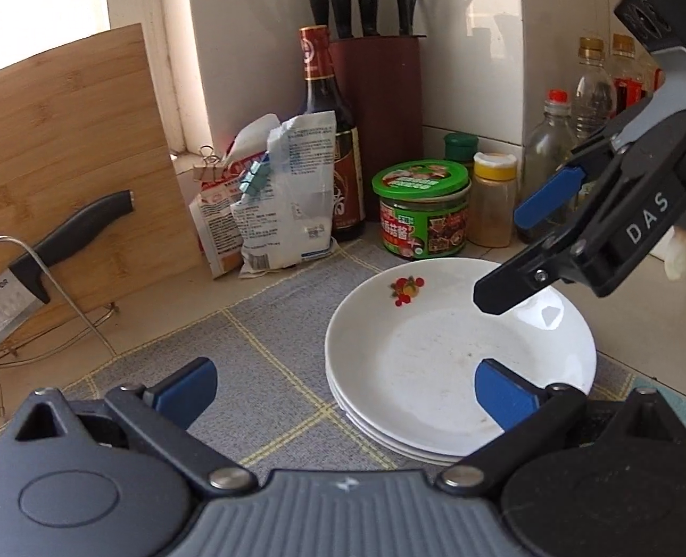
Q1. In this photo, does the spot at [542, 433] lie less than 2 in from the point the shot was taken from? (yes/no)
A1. No

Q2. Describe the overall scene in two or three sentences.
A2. A kitchen counter in a tiled corner holds a stack of white plates on a grey cloth with yellow lines. Behind the plates are jars, bottles, bags and a knife block, with a wooden board and a knife on the left. Black gripper parts with blue pads reach into view from the bottom and the right.

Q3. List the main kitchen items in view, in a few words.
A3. Plates, jars, bottles, bags, knives, knife block, cutting board

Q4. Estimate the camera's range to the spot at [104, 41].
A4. 10.8 in

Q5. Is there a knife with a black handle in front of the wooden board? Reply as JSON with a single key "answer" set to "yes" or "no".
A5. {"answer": "yes"}

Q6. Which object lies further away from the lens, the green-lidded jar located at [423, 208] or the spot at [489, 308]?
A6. The green-lidded jar located at [423, 208]

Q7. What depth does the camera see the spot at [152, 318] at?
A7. 14.5 in

